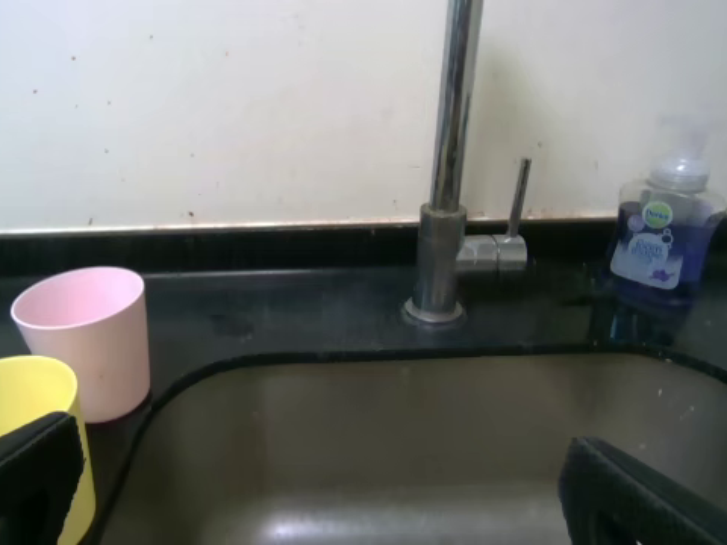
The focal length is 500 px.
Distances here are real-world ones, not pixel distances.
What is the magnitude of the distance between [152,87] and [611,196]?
1.474 feet

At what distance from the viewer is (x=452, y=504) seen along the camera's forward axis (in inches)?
17.28

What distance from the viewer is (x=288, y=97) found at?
1.441 feet

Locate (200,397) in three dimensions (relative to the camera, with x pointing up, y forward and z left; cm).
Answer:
(-9.1, 35.0, 11.8)

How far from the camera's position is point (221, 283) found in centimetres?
47.0

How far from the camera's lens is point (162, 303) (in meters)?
0.44

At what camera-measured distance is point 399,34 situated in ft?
1.40

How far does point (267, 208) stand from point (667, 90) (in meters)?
0.38

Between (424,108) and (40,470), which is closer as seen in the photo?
(40,470)

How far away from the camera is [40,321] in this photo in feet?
0.99

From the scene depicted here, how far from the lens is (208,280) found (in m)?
0.48

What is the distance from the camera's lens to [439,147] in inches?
14.50

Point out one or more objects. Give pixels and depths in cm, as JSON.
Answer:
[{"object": "pink cup", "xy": [84, 341], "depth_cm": 27.4}, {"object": "steel sink", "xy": [474, 441], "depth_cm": 42.3}, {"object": "faucet", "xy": [452, 168], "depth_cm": 37.1}, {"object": "blue soap bottle", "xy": [664, 227], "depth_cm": 43.1}]

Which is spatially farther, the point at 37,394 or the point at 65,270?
the point at 65,270

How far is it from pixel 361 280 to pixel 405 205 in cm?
8.7

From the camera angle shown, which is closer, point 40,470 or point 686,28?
point 40,470

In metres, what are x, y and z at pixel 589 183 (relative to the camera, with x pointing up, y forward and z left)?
(0.087, 0.507, -0.221)

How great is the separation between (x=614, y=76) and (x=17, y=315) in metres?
0.51
